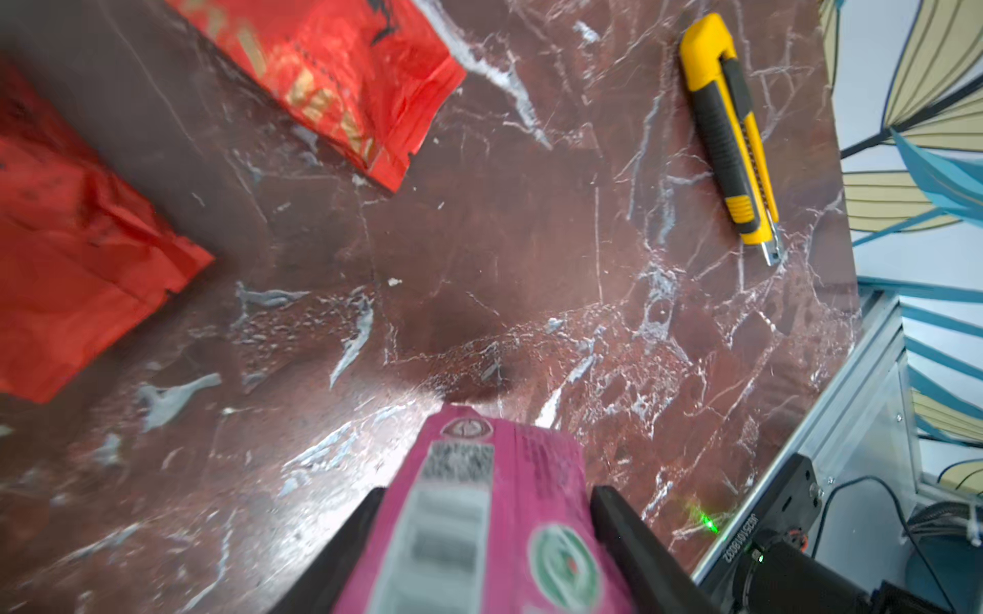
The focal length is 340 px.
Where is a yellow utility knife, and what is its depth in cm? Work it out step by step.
Location: (711, 65)
Endpoints: (706, 148), (759, 134)
Size in pixels = √((759 − 706)² + (148 − 134)²) = 55 px
Real size ≈ 3.4 cm
Distance = focal length × real size ÷ size in pixels = 340 × 3.4 ÷ 55 = 21.0 cm
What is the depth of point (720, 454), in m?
0.266
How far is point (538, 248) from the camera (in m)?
0.178
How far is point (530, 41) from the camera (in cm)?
16.4
